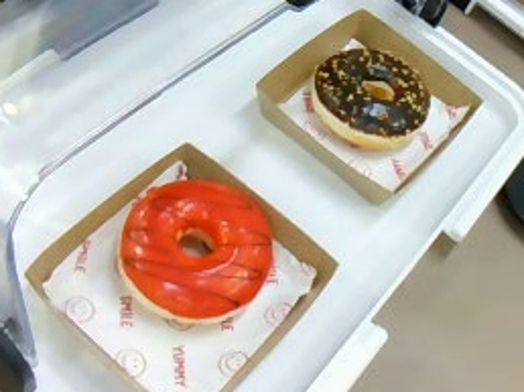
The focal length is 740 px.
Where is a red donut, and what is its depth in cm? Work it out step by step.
Pixel: (198, 238)
Edges: (120, 250), (271, 250)
Size in pixels = 271 - 120 = 151 px
True size: about 9.1 cm
Distance = focal length * true size / size in pixels = 740 * 9.1 / 151 = 44.6 cm
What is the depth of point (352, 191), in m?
0.527
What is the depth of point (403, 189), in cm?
54.3
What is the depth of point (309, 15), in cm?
62.2
